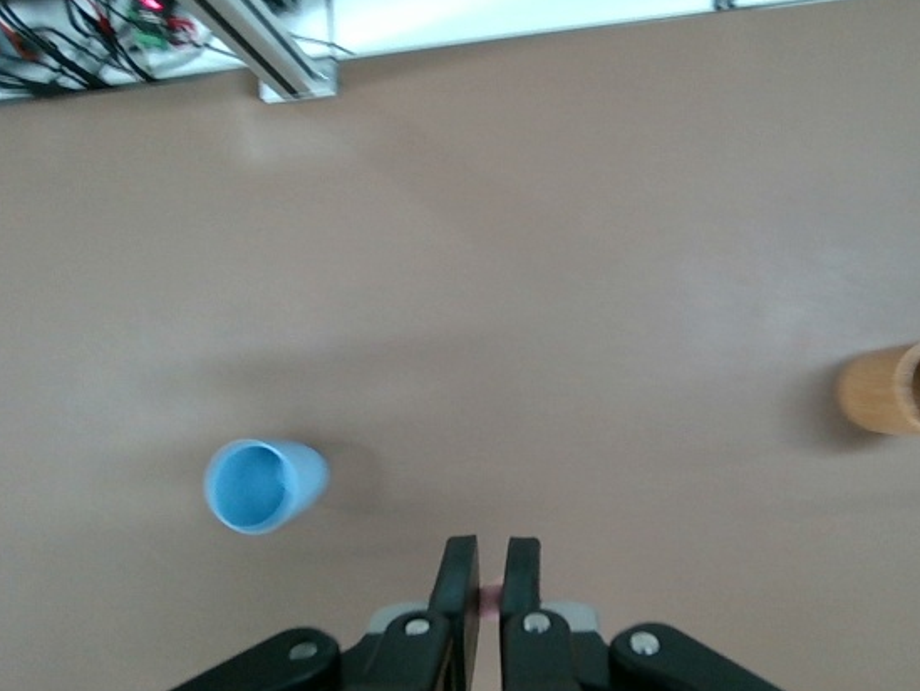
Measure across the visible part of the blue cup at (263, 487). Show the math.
Physical span: about 10.6 cm
Edges: (205, 487), (324, 487)
Apparent span = 324 - 205 = 119 px
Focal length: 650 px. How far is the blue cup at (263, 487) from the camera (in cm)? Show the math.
Depth = focal length * physical span / apparent span = 650 * 10.6 / 119 = 57.9 cm
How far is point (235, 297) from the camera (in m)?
0.69
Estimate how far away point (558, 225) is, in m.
0.67
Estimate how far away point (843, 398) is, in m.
0.62
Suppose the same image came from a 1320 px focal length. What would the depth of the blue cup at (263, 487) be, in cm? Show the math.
Depth = focal length * physical span / apparent span = 1320 * 10.6 / 119 = 117.6 cm
